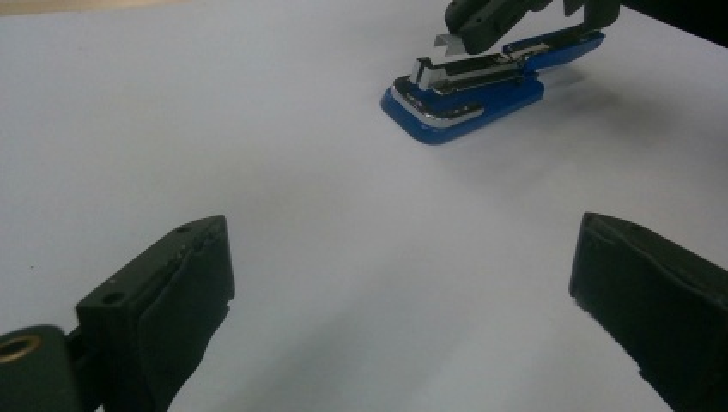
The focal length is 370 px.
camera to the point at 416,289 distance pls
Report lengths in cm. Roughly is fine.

17cm.

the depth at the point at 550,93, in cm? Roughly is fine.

31cm.

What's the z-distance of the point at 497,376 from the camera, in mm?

148mm.

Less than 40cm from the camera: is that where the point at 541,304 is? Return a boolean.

True

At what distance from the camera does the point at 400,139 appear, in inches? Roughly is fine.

9in.

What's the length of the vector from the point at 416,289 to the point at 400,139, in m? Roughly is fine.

0.11m.

